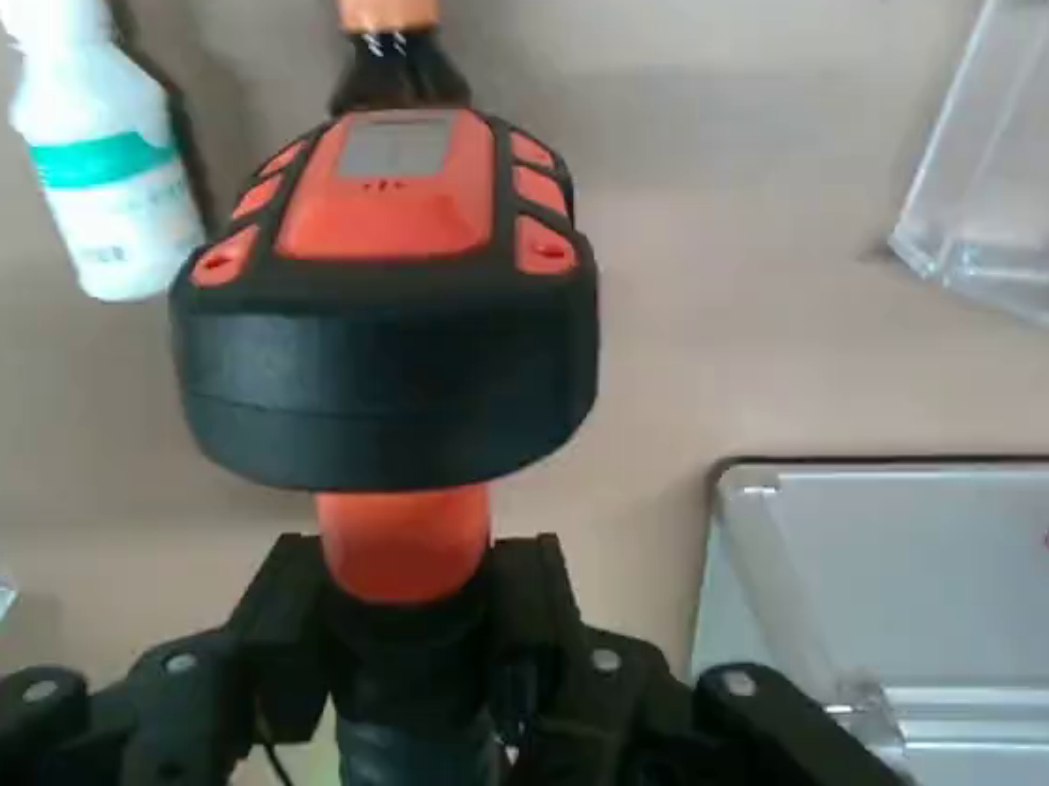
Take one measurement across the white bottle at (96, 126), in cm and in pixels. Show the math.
Real size ≈ 4.4 cm
Endpoints: (31, 154), (164, 97)
Apparent size = √((164 - 31)² + (154 - 97)²) = 145 px
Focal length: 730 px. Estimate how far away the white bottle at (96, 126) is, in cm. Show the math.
Distance = focal length × real size / apparent size = 730 × 4.4 / 145 = 22.2 cm
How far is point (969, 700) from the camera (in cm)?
21.4
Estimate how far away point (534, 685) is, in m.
0.111
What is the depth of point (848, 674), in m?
0.224
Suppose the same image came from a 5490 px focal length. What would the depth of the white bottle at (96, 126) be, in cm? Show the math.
Distance = focal length × real size / apparent size = 5490 × 4.4 / 145 = 166.6 cm
